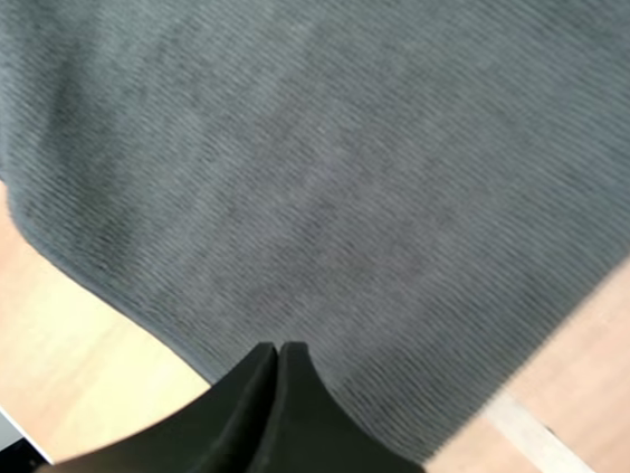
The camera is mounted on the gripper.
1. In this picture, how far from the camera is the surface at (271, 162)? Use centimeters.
15.1 cm
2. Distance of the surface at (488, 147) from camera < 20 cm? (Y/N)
Y
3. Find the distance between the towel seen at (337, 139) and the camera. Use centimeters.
14.5 cm
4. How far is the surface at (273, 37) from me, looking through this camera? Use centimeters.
14.7 cm
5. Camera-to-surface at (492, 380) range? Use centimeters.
13.9 cm
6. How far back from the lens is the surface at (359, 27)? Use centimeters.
14.0 cm
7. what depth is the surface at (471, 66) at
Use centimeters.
13.3 cm
